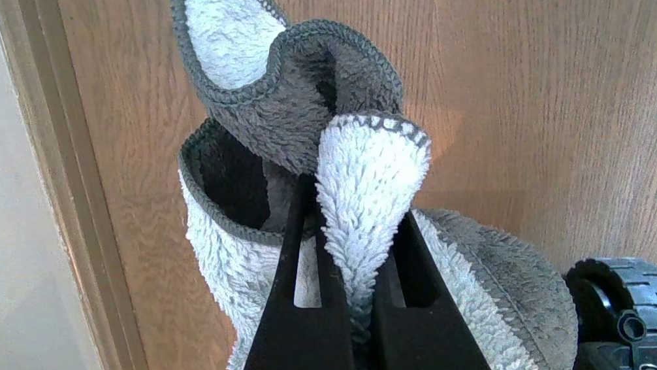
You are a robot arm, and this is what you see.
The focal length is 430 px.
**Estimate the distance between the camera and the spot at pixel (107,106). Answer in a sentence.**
The spot at pixel (107,106) is at a depth of 44.6 cm.

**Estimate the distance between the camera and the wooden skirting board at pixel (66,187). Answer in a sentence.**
The wooden skirting board at pixel (66,187) is at a depth of 43.5 cm.

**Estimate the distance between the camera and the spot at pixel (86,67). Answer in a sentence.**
The spot at pixel (86,67) is at a depth of 42.7 cm.

